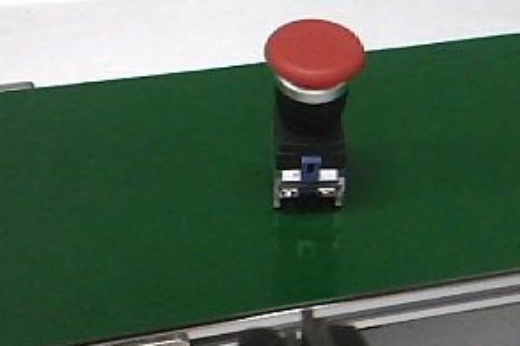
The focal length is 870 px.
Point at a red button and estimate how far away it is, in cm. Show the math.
Position in the image: (315, 54)
Opposite edges: (265, 55), (364, 55)
Size in the image = 364 − 265 = 99 px
Physical size ≈ 3.7 cm
Depth = focal length × physical size ÷ size in the image = 870 × 3.7 ÷ 99 = 32.5 cm
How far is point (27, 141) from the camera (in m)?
0.392
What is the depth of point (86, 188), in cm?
37.3
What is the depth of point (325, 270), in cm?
34.8
